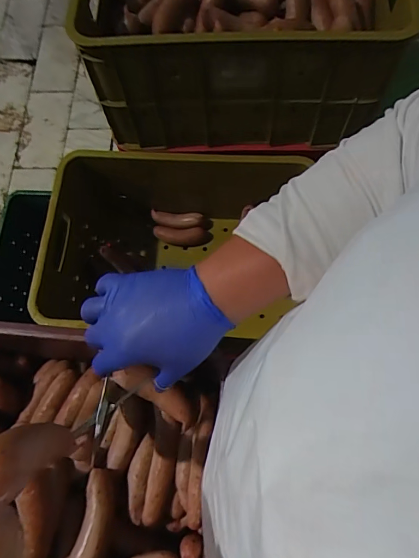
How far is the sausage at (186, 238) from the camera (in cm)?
98.4
